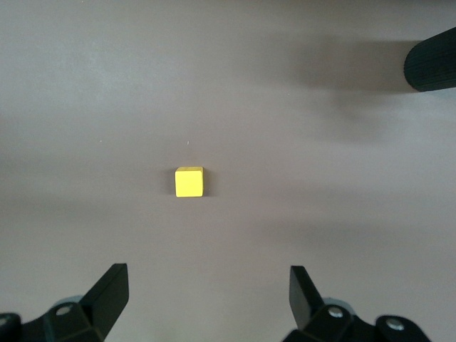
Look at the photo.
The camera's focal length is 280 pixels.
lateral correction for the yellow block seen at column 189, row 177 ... left 6.1 cm
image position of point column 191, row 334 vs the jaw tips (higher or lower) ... lower
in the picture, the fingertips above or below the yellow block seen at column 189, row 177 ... below
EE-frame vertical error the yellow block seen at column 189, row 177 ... up 0.9 cm
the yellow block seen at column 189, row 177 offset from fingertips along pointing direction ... 35.3 cm
